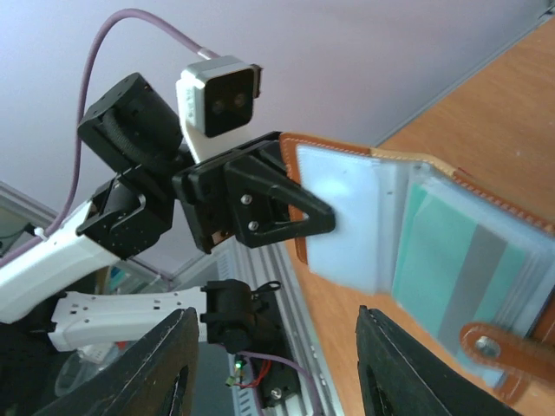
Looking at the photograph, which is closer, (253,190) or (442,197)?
(442,197)

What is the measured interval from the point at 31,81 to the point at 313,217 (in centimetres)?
56.6

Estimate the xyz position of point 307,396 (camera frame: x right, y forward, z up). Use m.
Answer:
(0.045, 0.475, -0.268)

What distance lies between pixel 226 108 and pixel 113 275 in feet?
3.217

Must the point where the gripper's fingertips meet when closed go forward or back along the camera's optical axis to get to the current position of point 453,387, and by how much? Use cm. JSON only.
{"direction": "back", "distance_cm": 4.0}

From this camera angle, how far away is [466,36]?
66.1 centimetres

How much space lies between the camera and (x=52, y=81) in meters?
0.543

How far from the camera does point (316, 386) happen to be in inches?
18.83

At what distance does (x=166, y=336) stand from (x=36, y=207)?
73.2 cm

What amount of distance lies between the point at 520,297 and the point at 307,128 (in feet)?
2.012

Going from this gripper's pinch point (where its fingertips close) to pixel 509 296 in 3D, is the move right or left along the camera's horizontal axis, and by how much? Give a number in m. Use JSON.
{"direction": "right", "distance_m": 0.088}

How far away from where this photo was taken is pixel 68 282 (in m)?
0.369

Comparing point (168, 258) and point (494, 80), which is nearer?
point (494, 80)

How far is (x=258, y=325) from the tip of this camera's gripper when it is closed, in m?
0.440

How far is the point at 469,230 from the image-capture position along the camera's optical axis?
135 mm

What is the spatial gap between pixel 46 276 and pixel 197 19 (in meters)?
0.435

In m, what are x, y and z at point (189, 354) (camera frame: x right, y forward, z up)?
(-0.024, 0.095, -0.042)

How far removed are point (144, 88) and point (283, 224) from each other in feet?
0.509

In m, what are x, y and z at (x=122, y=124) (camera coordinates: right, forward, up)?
(-0.119, 0.265, 0.063)

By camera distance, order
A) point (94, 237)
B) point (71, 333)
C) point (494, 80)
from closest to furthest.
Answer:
point (94, 237)
point (71, 333)
point (494, 80)

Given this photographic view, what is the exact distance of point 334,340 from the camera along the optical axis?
50.2 centimetres

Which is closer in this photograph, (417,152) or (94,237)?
(94,237)

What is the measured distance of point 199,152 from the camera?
0.234m

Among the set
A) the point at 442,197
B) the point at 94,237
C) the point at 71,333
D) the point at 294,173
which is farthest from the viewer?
the point at 71,333

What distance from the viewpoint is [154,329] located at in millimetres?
79

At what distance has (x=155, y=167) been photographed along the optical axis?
0.287 m

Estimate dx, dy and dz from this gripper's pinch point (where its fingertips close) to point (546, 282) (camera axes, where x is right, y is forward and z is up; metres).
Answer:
(0.092, 0.019, 0.008)
